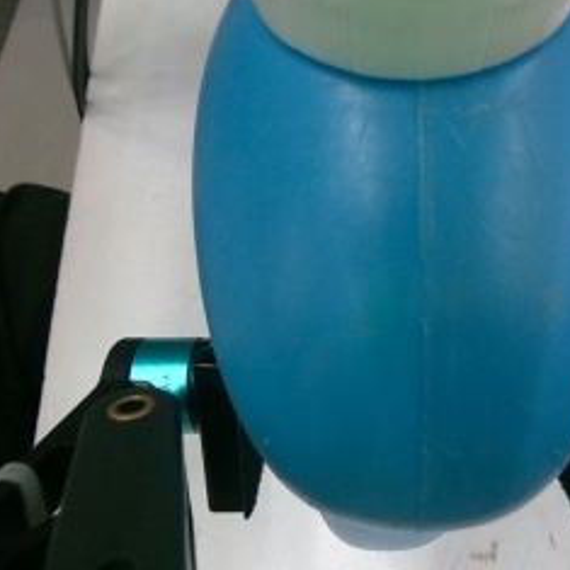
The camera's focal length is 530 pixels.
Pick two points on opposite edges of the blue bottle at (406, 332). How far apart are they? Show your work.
True size ≈ 4.4 cm
Edges: (402, 527), (412, 81)
Size in pixels = √((412 - 402)² + (527 - 81)²) = 446 px
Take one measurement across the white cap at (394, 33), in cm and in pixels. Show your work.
True size ≈ 2.4 cm
Edges: (275, 33), (551, 33)
Size in pixels = 551 - 275 = 276 px
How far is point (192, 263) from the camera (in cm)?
34.0
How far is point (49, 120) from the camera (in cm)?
132.3
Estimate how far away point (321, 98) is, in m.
0.047
